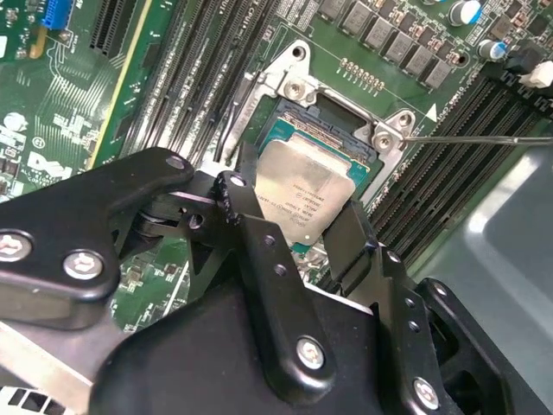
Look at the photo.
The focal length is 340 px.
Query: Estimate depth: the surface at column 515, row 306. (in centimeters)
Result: 14.1 centimeters
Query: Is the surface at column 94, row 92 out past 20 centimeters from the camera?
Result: no
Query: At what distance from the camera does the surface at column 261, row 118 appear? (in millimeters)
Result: 150 millimeters
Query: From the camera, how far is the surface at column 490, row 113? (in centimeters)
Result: 15.3 centimeters
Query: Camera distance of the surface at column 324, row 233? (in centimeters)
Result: 15.5 centimeters
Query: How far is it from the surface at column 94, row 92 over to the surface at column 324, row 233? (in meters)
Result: 0.116 meters
